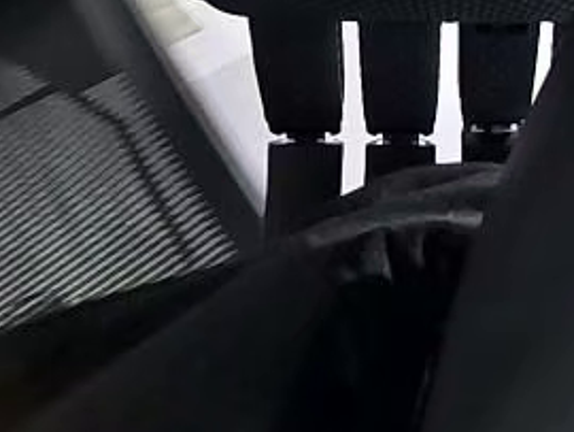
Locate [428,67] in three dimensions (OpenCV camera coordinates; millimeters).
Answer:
(27, -29, 124)

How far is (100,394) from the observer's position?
0.099 metres

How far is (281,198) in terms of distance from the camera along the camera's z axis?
146 millimetres

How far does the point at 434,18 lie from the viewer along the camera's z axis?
0.294 feet

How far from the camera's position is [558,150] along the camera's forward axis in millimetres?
59

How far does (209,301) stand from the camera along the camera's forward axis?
10.4 cm

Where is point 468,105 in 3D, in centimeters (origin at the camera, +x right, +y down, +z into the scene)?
(3.7, -2.2, 12.7)

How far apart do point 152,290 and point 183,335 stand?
11mm

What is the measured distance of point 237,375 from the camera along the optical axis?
100 millimetres

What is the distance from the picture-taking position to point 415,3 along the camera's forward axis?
0.084m

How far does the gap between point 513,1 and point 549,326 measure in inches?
1.73

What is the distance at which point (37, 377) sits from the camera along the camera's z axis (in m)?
0.106

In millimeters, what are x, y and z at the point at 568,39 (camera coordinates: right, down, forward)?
(27, -17, 58)

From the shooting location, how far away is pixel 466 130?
5.05 inches
